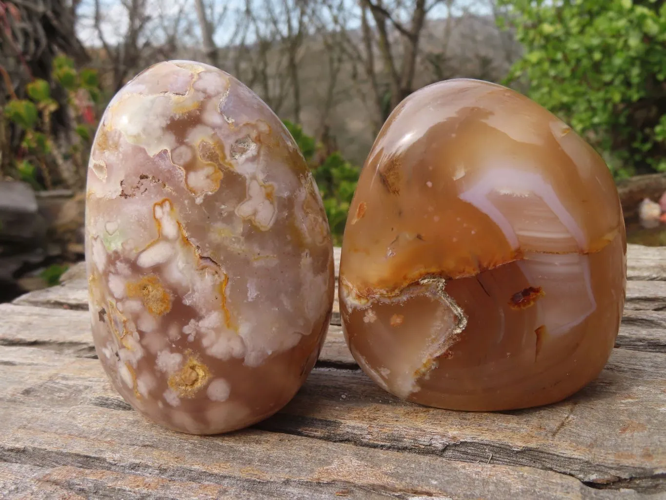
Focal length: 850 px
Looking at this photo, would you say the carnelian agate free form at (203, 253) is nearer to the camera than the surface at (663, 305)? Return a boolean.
True
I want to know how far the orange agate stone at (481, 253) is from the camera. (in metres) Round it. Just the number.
0.25
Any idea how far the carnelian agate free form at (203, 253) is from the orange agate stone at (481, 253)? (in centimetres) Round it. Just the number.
8
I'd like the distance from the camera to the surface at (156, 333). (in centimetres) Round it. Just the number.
25
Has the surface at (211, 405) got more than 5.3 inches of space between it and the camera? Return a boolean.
True
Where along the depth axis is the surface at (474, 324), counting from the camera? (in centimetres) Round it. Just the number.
26
